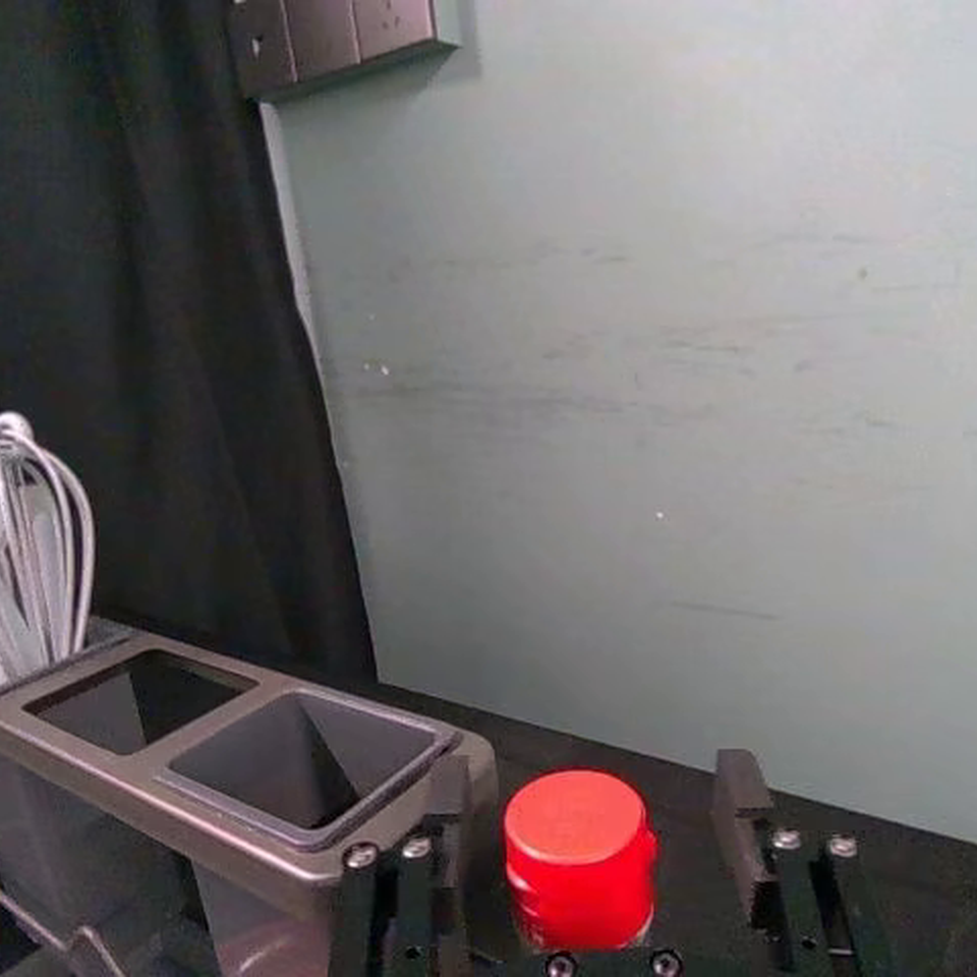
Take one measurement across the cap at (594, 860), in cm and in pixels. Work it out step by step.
Actual size ≈ 3.1 cm
Edges: (505, 860), (656, 860)
Size in pixels = 656 − 505 = 151 px
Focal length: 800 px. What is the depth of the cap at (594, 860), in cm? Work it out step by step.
Distance from the camera = focal length × actual size ÷ size in pixels = 800 × 3.1 ÷ 151 = 16.4 cm
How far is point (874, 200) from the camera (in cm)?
58.3
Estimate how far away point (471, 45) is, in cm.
71.5
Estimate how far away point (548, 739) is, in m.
0.491
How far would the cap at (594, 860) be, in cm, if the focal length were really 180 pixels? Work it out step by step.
Distance from the camera = focal length × actual size ÷ size in pixels = 180 × 3.1 ÷ 151 = 3.7 cm
